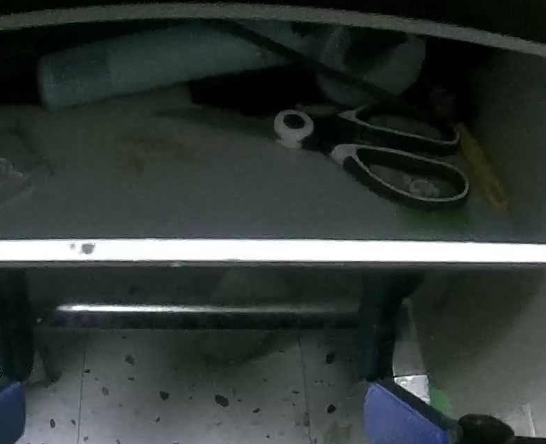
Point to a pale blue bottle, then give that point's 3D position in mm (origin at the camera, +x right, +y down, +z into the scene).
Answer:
[145, 72], at (-78, -95, 311)

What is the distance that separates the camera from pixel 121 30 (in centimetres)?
32.3

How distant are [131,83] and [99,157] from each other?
0.054 m

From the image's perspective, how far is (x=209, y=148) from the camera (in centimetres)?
30.8

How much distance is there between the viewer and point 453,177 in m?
0.314

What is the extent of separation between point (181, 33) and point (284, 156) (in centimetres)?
10.3

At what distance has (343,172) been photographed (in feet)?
1.016

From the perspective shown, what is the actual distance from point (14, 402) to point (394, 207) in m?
0.238

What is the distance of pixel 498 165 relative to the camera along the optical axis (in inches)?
12.53

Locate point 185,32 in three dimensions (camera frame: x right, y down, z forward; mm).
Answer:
(-53, -122, 315)

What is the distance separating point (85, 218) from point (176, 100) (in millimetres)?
107

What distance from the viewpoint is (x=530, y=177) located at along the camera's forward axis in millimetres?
287

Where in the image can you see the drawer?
(200, 251)

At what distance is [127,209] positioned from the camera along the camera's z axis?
275 mm

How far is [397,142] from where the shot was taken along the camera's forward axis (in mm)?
322

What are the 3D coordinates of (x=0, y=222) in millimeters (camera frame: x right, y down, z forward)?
(-147, -1, 256)
